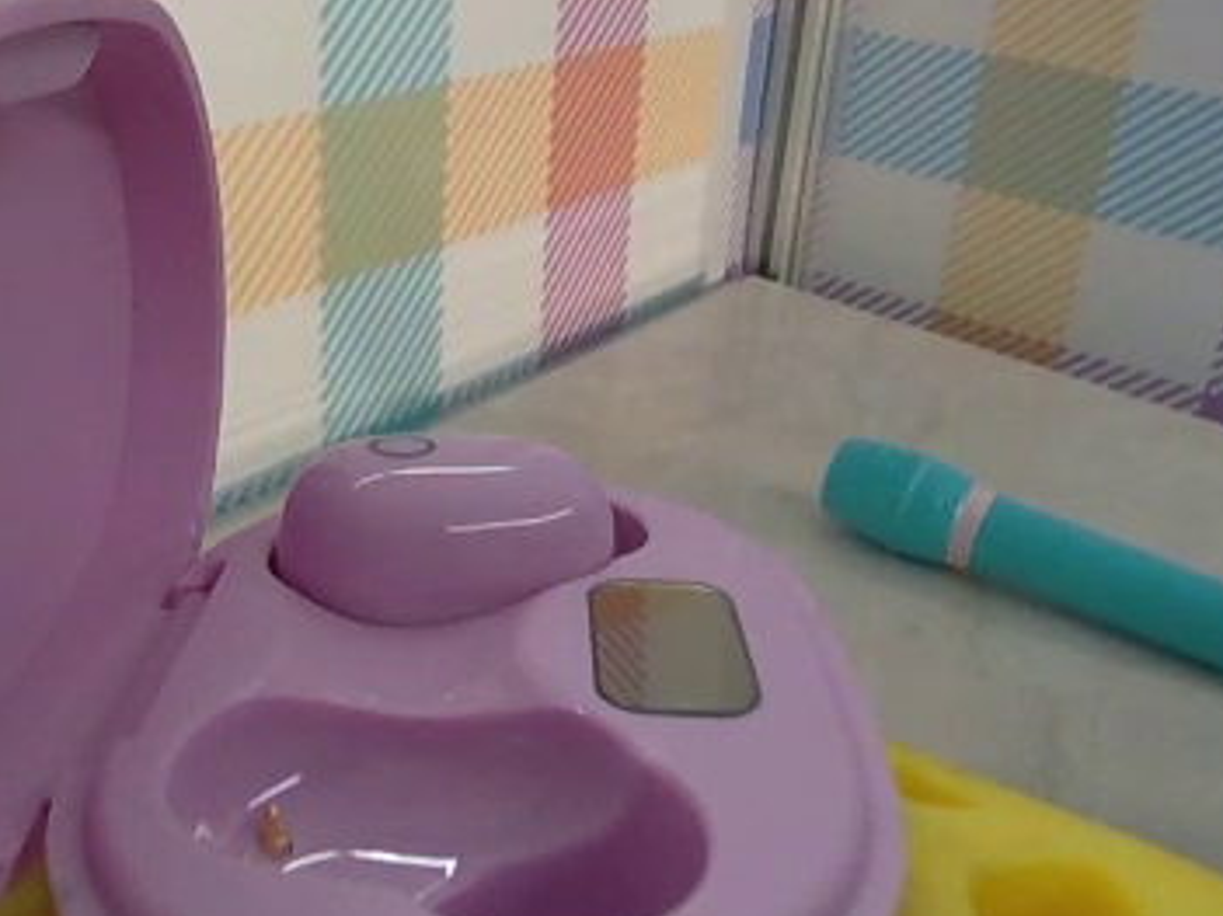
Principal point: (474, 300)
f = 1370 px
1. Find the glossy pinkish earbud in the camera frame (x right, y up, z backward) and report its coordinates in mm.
(-4, -14, -85)
